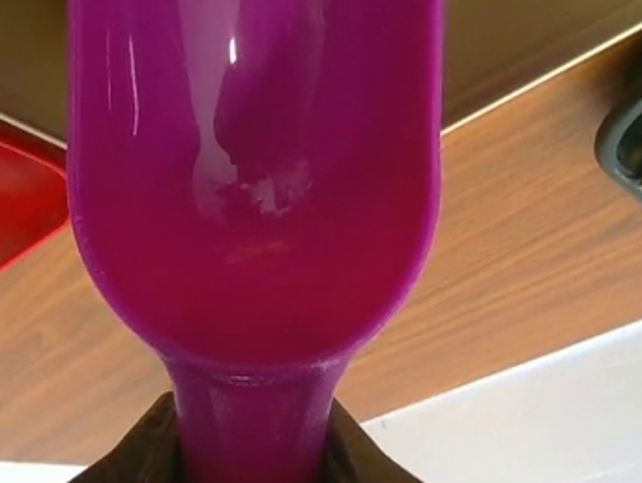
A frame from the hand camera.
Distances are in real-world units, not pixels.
Straight-line distance, point <633, 139> to point <627, 92>: 1.1 inches.
The range from the camera to point <547, 470> is 20.1 inches.
The estimated depth of point <191, 240> from the camera is 4.0 inches.
A string stretched from point <616, 315> to point <547, 470> would measure 4.8 inches.
Point <30, 427> appears at a camera distance of 19.2 inches.
The distance between the lens and point <633, 139> is 10.3 inches.
Point <616, 315> lies at roughly 18.7 inches from the camera.
The distance between the lens and point <425, 203> is 4.2 inches.
